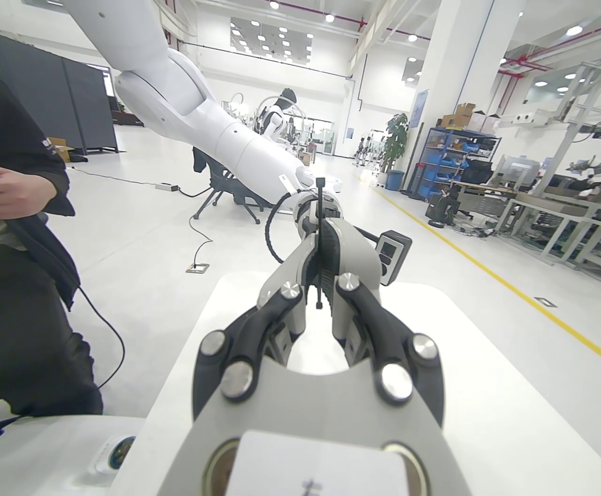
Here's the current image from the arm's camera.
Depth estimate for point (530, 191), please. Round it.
344 cm.
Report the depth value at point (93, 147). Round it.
384 cm.
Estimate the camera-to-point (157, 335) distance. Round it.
107 cm.
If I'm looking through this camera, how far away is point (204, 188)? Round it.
329 cm.
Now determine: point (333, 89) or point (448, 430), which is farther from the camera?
Point (333, 89).
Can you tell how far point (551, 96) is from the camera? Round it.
472 cm.
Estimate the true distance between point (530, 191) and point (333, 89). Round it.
566 cm.
